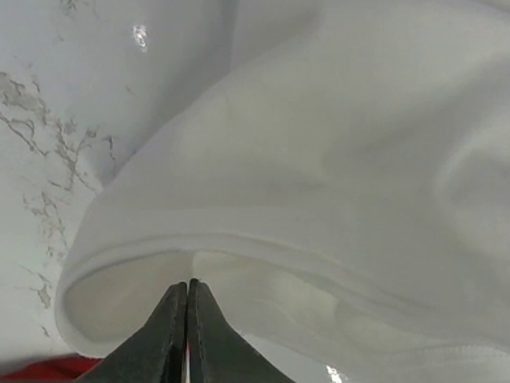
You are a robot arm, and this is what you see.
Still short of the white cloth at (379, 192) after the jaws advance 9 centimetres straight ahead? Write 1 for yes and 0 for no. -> 0
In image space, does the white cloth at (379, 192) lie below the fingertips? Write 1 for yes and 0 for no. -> 0.
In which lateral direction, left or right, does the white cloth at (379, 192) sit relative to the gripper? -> Right.
